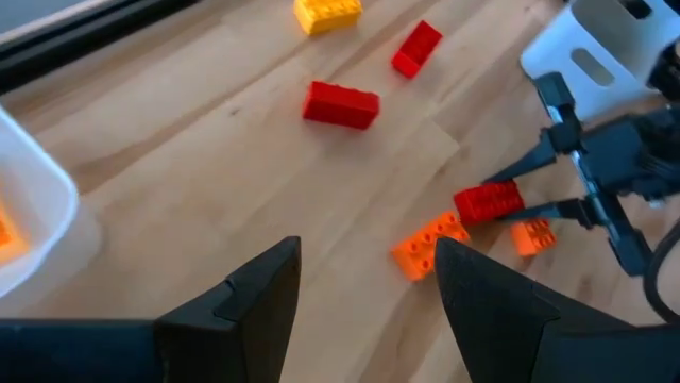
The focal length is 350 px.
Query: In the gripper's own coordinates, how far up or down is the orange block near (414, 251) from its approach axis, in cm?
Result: Shift 8.4 cm down.
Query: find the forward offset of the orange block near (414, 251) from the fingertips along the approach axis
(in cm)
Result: 15.2 cm.
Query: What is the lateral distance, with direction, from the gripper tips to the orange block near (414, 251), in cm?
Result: Looks like 4.8 cm right.
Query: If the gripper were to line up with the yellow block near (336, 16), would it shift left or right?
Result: Left, that's it.
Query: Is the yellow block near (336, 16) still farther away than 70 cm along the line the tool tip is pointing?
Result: nope
